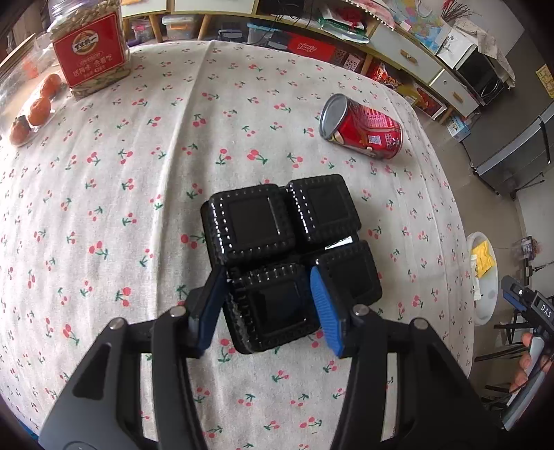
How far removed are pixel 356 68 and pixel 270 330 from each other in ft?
4.171

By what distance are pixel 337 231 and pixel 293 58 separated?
28.3 cm

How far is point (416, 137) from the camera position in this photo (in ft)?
0.870

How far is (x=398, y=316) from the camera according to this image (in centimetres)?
15.5

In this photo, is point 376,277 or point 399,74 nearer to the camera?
point 376,277

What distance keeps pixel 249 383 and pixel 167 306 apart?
0.078 metres

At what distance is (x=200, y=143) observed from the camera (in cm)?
17.0

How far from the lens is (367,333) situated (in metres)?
0.060

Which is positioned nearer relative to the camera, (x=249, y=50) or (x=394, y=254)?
(x=394, y=254)

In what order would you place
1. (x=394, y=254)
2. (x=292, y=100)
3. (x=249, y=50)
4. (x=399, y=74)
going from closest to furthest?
(x=394, y=254) < (x=292, y=100) < (x=249, y=50) < (x=399, y=74)

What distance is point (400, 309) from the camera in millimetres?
158

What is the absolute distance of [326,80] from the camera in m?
0.253

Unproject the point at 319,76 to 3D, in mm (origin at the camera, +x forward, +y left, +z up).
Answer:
(253, -75, 204)

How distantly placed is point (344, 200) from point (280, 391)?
14.8 centimetres

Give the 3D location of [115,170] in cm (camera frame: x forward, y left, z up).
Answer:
(14.1, 12.7, 3.9)

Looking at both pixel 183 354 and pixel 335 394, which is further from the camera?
pixel 335 394

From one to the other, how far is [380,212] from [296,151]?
102mm

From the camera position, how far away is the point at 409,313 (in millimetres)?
159

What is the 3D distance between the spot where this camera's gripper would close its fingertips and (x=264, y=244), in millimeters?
25

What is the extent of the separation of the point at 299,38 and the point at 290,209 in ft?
3.507

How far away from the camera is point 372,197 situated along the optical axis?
0.638 feet

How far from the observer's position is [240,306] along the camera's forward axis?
10.3 cm

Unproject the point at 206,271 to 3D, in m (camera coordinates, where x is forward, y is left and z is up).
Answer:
(0.137, 0.042, -0.037)

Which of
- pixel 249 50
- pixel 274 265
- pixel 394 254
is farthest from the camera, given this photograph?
pixel 249 50

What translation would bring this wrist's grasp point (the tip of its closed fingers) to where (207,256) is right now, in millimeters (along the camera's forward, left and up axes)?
(11, 41, 8)

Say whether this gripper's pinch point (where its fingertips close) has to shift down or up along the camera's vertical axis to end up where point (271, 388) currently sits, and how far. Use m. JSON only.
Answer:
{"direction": "down", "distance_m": 0.088}

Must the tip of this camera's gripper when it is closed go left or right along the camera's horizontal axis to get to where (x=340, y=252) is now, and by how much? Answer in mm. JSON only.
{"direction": "right", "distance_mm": 45}
